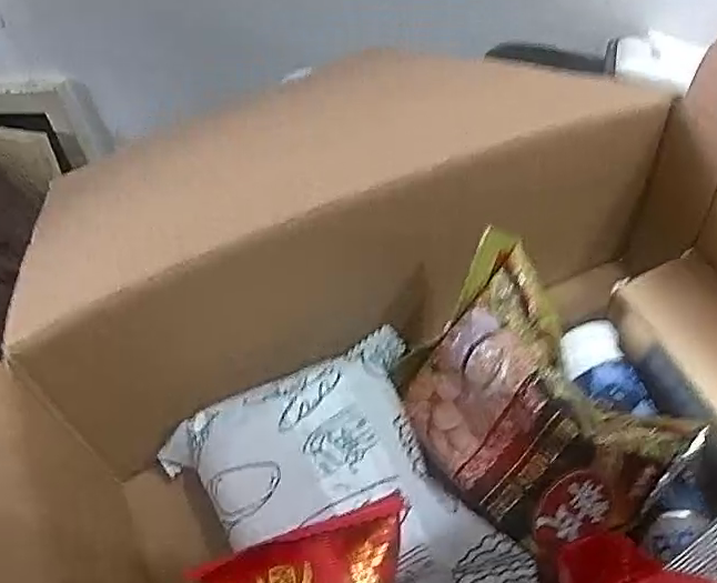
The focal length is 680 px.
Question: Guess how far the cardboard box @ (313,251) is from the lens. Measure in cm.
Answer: 19.9 cm

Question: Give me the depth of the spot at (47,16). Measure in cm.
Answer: 59.3 cm

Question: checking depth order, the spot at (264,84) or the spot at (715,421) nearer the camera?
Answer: The spot at (715,421)

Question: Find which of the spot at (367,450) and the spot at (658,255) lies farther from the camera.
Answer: The spot at (658,255)

